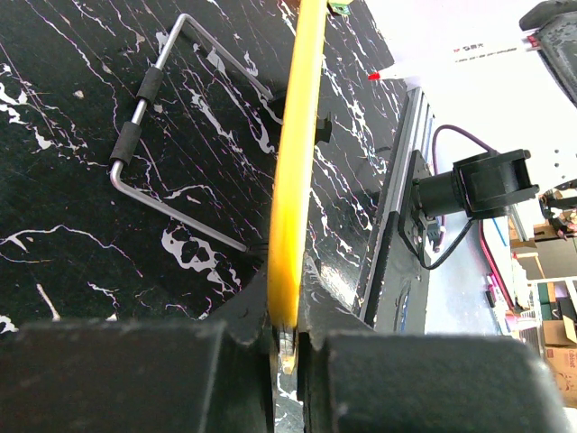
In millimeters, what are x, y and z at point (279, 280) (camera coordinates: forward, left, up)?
(71, 2, -12)

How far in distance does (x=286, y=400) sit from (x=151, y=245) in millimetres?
155

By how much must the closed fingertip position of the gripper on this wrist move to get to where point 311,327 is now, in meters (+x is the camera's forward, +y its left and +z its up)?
(-0.070, -0.007, -0.005)

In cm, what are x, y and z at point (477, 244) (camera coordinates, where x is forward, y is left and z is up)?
(81.2, -43.6, -5.6)

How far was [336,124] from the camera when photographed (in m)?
0.42

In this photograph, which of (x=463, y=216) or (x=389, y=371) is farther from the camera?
(x=463, y=216)

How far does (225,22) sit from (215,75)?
62 millimetres

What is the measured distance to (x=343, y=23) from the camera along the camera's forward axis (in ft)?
1.66

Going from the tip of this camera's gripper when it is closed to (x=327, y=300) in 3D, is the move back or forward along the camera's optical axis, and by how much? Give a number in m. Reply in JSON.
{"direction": "back", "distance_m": 0.050}

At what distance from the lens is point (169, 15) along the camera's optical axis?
25.9 cm

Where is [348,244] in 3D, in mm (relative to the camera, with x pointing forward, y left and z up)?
(381, -63, -26)

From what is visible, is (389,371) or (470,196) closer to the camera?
(389,371)

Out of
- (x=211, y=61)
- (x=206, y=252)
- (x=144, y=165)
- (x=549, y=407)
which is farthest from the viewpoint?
(x=211, y=61)

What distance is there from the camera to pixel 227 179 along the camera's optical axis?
268 mm

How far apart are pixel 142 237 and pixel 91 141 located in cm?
6.1

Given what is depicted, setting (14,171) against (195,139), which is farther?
(195,139)

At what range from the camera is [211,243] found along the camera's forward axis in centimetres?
24.4

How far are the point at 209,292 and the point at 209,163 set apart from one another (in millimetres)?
93

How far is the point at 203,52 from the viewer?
27.6 cm

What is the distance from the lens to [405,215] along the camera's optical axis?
0.49 meters

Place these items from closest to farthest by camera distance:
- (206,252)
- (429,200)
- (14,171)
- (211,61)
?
(14,171) → (206,252) → (211,61) → (429,200)

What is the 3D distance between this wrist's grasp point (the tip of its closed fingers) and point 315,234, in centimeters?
19.1

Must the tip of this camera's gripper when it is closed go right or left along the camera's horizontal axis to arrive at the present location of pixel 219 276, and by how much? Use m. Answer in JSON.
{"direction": "left", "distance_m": 0.047}

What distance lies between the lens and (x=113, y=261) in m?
0.19

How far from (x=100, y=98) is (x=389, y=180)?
0.40m

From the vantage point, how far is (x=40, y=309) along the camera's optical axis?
16.1cm

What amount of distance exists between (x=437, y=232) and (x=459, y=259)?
5.42 inches
